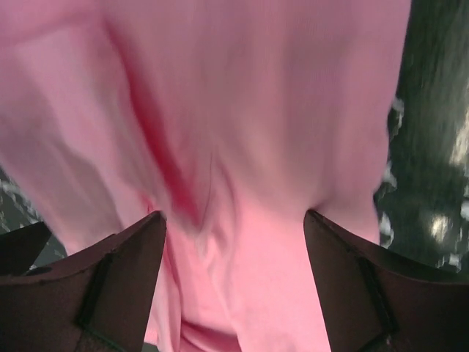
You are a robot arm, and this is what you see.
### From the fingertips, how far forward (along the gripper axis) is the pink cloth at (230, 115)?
26 mm

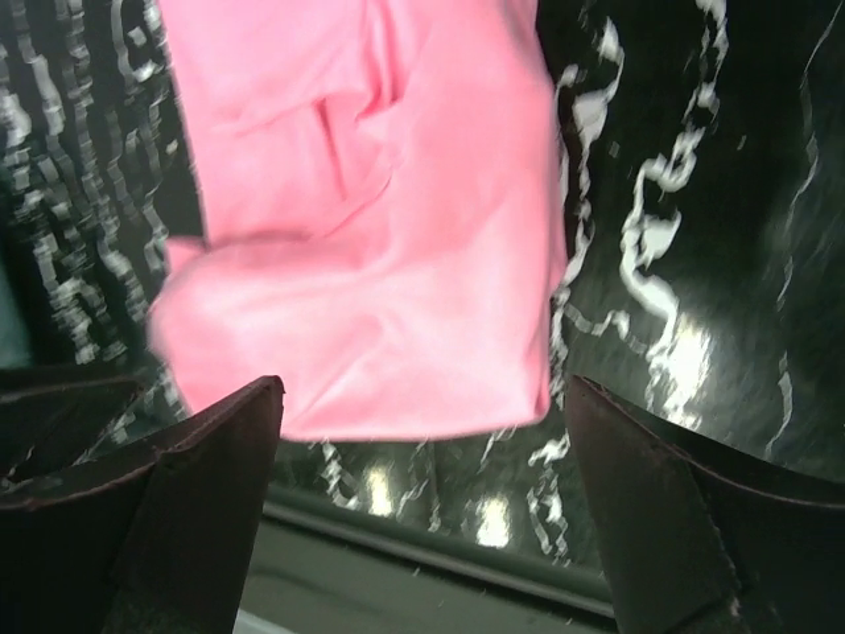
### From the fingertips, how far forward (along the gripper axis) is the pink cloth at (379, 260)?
119 mm

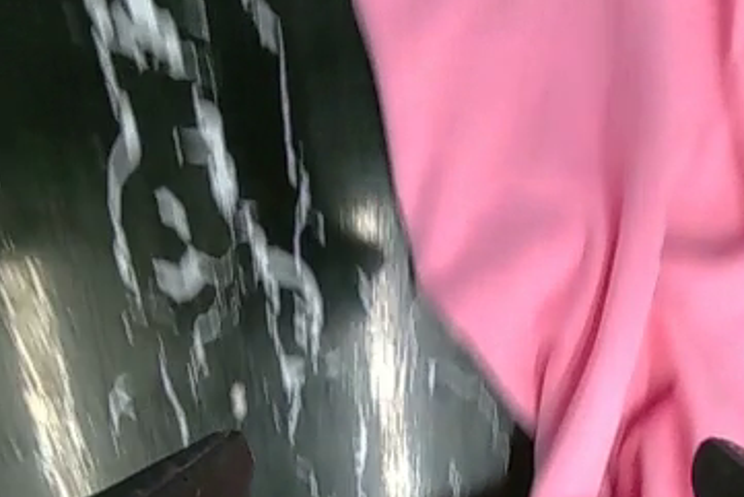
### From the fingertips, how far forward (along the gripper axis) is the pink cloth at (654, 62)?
189 mm

